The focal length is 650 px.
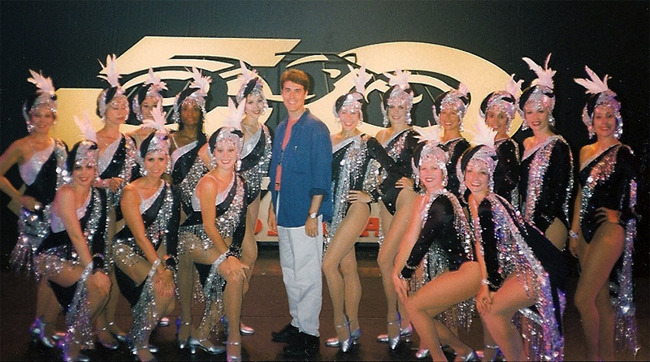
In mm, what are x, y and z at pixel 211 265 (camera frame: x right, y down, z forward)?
(-660, 495, 3812)

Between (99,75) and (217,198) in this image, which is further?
(99,75)

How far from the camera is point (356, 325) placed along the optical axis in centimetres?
418

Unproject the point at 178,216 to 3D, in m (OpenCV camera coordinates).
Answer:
(-0.87, 0.21, 3.87)

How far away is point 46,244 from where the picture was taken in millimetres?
3732

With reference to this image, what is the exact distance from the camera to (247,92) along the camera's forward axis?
431cm

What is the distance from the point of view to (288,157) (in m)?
4.05

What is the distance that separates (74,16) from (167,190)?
262 cm

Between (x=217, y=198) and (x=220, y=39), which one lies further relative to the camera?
(x=220, y=39)

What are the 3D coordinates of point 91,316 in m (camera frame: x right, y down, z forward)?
(-1.31, 0.77, 3.68)

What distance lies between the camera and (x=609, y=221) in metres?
3.77

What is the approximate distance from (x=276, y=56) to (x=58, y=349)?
320 cm

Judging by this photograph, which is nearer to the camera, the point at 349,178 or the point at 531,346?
the point at 531,346

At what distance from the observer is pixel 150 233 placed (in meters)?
3.85

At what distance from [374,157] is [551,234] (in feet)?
3.84

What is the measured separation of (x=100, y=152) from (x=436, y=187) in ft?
6.89

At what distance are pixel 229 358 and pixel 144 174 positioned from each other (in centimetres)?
118

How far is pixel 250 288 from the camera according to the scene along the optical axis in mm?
5195

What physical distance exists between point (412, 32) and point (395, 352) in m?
3.06

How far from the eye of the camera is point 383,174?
4195 mm

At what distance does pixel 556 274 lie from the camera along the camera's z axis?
3314mm

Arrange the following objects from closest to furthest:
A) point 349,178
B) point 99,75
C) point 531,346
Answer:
point 531,346 → point 349,178 → point 99,75

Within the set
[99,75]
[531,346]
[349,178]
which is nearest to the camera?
[531,346]
